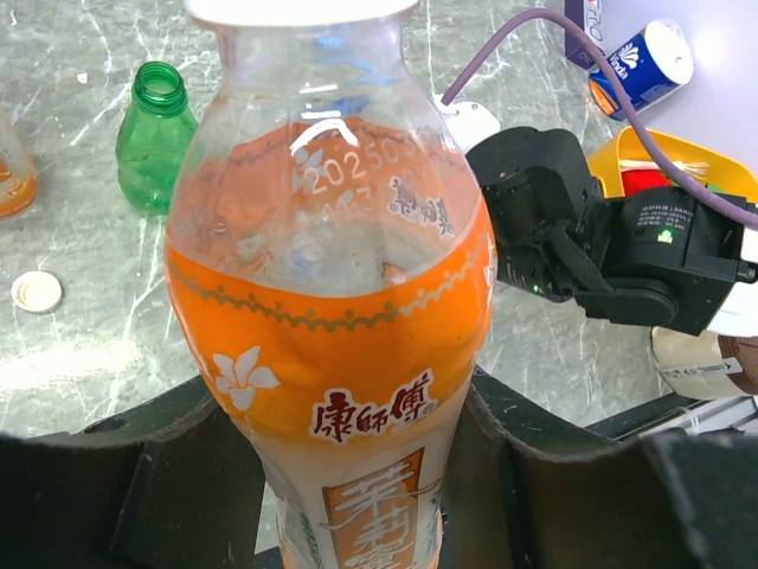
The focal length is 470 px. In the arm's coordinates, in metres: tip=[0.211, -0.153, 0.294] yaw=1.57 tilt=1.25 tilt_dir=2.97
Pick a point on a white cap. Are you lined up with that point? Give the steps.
White cap: pixel (235, 17)
Going straight down, the gripper lands at: (222, 404)
Gap right in the image ≈ -0.056 m, ignoring height (the point only appears right of the landing spot because of the viewpoint)
Gap up in the image ≈ 0.018 m
Image right, in the arm's axes = (cos(yaw), sin(yaw)) = (cos(1.57), sin(1.57)) = (0.001, 1.000)
Image up, in the arm's axes = (-sin(yaw), cos(yaw)) = (-1.000, 0.001)
Move = gap right · image right + gap up · image up = -0.056 · (0.001, 1.000) + 0.018 · (-1.000, 0.001) = (-0.018, -0.056) m
New position = tip + move = (0.211, -0.153) + (-0.018, -0.056) = (0.193, -0.209) m
Distance to move = √((-0.018)² + (-0.056)²) = 0.059 m
Lined up (within 0.02 m)? 0.059 ≥ 0.02, so no
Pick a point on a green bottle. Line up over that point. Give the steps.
Green bottle: pixel (159, 125)
Going straight down, the gripper lands at: (222, 404)
Gap right in the image ≈ -0.078 m
Gap up in the image ≈ 0.161 m
Image right, in the arm's axes = (cos(yaw), sin(yaw)) = (cos(1.57), sin(1.57)) = (0.001, 1.000)
Image up, in the arm's axes = (-sin(yaw), cos(yaw)) = (-1.000, 0.001)
Move = gap right · image right + gap up · image up = -0.078 · (0.001, 1.000) + 0.161 · (-1.000, 0.001) = (-0.161, -0.078) m
New position = tip + move = (0.211, -0.153) + (-0.161, -0.078) = (0.050, -0.231) m
Distance to move = √((-0.161)² + (-0.078)²) = 0.179 m
Lined up already (within 0.02 m)? 0.179 ≥ 0.02, so no
